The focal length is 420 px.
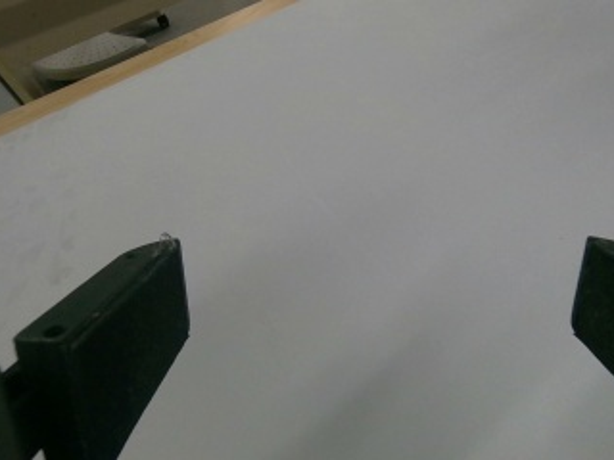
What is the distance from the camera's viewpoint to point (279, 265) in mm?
203

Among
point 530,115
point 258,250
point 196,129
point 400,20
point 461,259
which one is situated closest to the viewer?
point 461,259

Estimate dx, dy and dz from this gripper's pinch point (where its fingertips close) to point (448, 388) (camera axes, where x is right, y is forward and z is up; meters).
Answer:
(0.035, 0.038, -0.051)

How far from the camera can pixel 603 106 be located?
0.750ft

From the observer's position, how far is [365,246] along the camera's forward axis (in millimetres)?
200

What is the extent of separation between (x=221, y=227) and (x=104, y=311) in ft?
0.528

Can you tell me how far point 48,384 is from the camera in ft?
0.202

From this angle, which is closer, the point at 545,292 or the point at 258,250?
the point at 545,292

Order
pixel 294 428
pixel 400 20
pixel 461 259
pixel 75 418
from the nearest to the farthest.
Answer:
pixel 75 418 < pixel 294 428 < pixel 461 259 < pixel 400 20

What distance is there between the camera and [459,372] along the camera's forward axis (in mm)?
153

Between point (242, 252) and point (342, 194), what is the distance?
0.200ft

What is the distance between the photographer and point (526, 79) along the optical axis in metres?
0.258

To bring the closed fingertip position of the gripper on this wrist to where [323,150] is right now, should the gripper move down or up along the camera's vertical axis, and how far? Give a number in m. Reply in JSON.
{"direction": "up", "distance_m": 0.056}

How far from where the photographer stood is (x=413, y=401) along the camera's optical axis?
0.495ft

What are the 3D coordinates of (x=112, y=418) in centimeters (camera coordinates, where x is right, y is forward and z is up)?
(-3.1, 6.9, -3.0)

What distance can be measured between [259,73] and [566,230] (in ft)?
0.801

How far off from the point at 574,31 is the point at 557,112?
99 mm

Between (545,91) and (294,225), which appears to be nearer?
(294,225)

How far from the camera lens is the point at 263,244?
0.214 metres

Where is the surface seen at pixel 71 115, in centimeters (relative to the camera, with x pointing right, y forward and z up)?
(-18.4, 33.7, 9.0)

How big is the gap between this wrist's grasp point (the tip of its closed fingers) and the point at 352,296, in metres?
0.075

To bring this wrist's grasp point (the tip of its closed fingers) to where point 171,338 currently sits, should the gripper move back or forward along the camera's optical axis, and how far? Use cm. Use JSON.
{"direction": "back", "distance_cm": 2.7}

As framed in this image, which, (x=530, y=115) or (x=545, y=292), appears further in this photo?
(x=530, y=115)

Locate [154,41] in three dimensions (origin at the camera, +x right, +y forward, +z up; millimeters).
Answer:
(-661, 1847, 822)

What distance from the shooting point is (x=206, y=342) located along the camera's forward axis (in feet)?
0.605

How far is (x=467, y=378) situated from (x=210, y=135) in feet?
0.718

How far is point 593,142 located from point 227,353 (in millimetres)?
214
